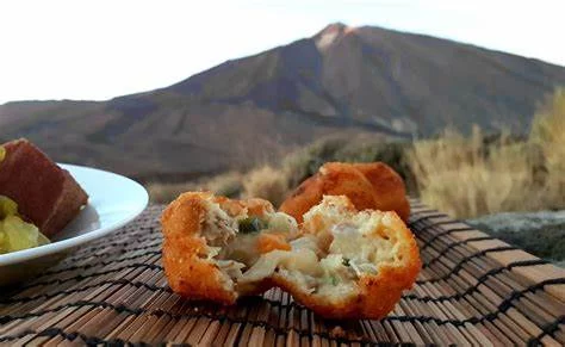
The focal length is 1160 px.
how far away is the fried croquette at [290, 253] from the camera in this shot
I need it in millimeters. 361 millimeters
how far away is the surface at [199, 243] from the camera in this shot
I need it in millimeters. 359 millimeters
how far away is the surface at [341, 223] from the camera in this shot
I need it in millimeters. 372 millimeters
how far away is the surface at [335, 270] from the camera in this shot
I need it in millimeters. 358 millimeters
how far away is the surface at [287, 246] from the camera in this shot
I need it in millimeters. 364 millimeters
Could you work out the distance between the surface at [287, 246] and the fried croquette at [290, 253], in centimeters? 0.4 centimeters
